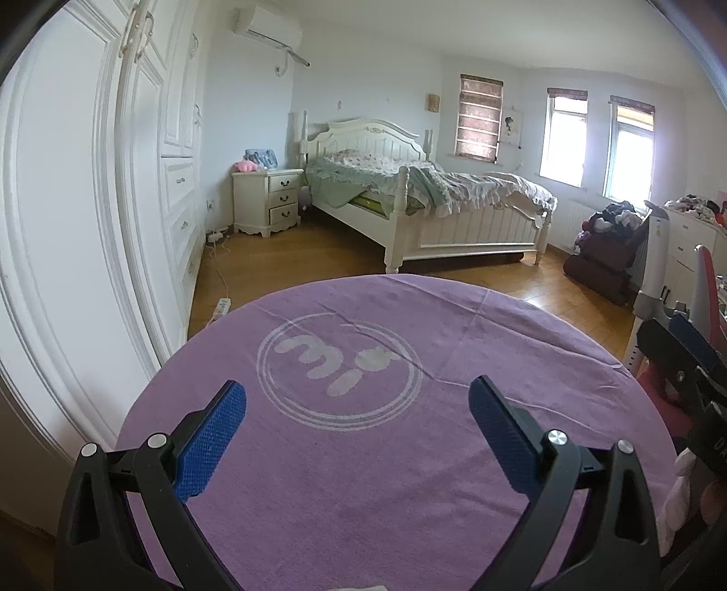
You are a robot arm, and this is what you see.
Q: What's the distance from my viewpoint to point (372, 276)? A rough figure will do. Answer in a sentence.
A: The photo places point (372, 276) at a depth of 40 cm.
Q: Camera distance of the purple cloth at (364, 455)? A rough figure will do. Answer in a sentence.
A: The purple cloth at (364, 455) is at a depth of 17 cm.
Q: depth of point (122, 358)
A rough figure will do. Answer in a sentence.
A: In this image, the depth of point (122, 358) is roughly 38 cm.
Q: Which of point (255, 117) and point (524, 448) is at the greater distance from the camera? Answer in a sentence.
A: Of point (255, 117) and point (524, 448), the one farther from the camera is point (255, 117).
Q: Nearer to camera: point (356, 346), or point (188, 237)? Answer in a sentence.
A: Out of point (356, 346) and point (188, 237), closest to the camera is point (356, 346).
